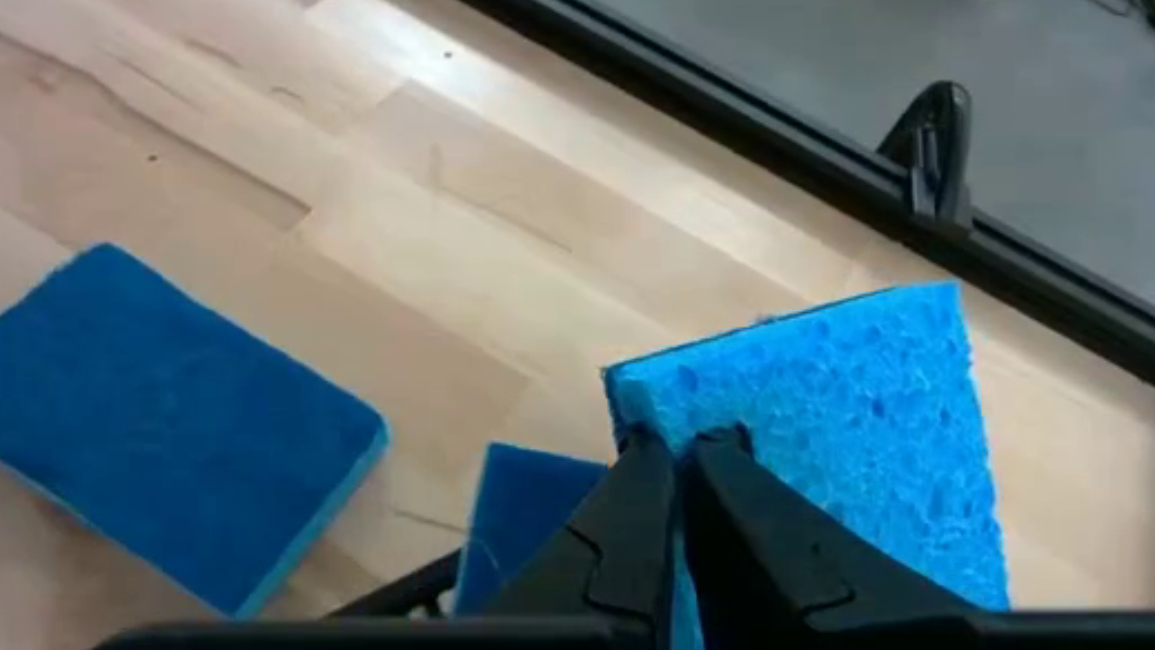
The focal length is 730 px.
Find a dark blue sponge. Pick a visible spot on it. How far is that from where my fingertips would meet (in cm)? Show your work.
Where the fingertips would meet: at (690, 475), depth ≈ 10.9 cm
Dark blue sponge: at (172, 430), depth ≈ 19.1 cm
Forward = object depth - fingertip depth = 19.1 - 10.9 = 8.2 cm
Right of the fingertips ≈ -12.9 cm
Down from the fingertips ≈ 0.2 cm
Total distance = sqrt(forward^2 + right^2 + down^2) = sqrt(8.2^2 + (-12.9)^2 + 0.2^2) = 15.3 cm
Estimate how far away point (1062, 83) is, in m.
2.022
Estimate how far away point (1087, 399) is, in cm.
28.5
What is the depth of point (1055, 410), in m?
0.279
